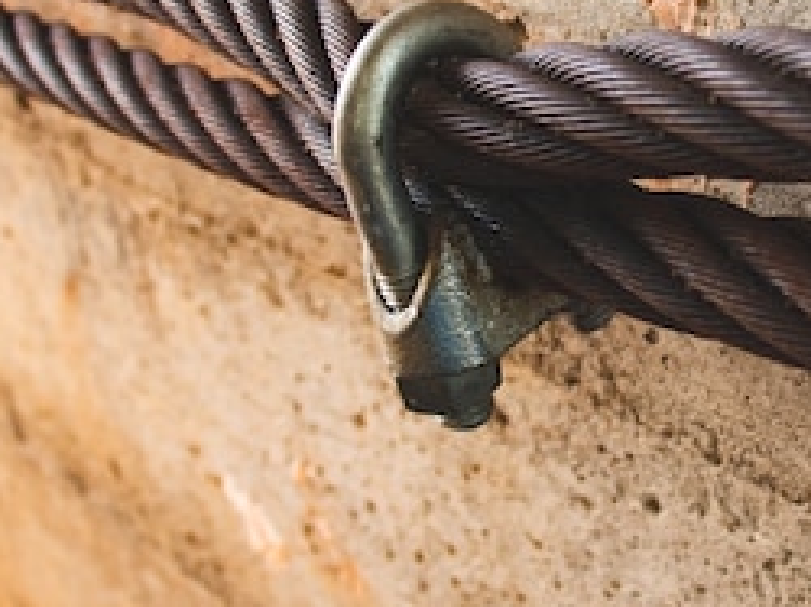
<question>Any idea how wide the rusty metal clamp is?</question>
<answer>Close to 4.7 centimeters.</answer>
<question>How far does the rusty metal clamp lie from the point of view of this shot?</question>
<answer>Its depth is about 27.1 centimeters.</answer>
